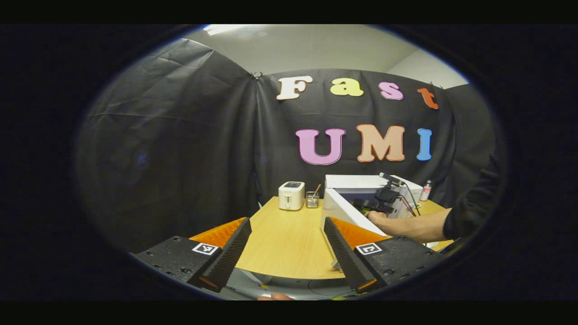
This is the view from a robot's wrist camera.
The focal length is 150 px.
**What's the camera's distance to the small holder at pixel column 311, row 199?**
84.7 cm

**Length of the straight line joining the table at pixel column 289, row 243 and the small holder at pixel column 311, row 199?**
39.8 cm

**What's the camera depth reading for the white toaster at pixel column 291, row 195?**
74.4 cm

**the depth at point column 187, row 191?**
54.5 cm

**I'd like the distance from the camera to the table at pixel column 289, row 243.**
49.0 cm

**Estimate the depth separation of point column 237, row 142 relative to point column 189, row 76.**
41.9 cm

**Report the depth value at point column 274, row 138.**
97.1 cm

